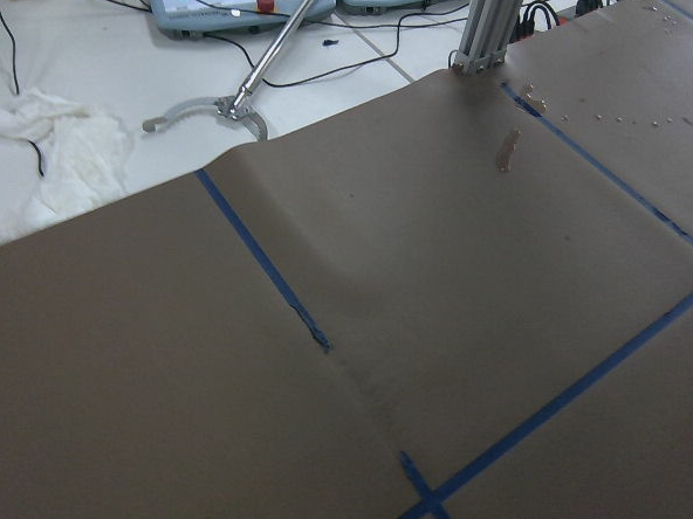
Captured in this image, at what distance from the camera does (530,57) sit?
749 millimetres

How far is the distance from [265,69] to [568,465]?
652 millimetres

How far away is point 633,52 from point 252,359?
0.70 meters

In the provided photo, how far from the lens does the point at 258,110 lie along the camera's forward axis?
0.79m

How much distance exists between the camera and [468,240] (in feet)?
1.82

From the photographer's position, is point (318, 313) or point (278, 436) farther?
point (318, 313)

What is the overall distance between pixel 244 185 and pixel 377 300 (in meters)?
0.19

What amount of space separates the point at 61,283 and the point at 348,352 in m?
0.26

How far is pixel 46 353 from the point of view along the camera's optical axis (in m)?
0.44

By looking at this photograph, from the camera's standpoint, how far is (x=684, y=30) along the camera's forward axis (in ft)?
2.71

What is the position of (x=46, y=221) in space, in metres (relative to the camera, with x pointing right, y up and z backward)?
(-0.353, 0.045, -0.640)

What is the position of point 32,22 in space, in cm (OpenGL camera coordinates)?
(-49.4, 37.3, -85.6)

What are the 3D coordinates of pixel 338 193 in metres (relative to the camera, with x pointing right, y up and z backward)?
(-0.008, 0.070, -0.574)

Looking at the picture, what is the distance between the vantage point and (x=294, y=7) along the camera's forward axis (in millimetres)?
879

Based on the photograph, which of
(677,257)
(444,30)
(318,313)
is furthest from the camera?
(444,30)

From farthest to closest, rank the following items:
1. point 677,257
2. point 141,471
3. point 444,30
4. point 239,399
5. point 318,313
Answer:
point 444,30, point 677,257, point 318,313, point 239,399, point 141,471

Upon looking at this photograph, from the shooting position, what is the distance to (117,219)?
52.9cm

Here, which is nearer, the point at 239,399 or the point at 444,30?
the point at 239,399

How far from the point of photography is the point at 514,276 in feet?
1.75

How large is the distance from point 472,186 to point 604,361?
0.23 metres

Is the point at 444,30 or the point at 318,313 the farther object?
the point at 444,30

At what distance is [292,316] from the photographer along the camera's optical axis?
1.592 ft

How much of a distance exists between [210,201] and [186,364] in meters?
0.18
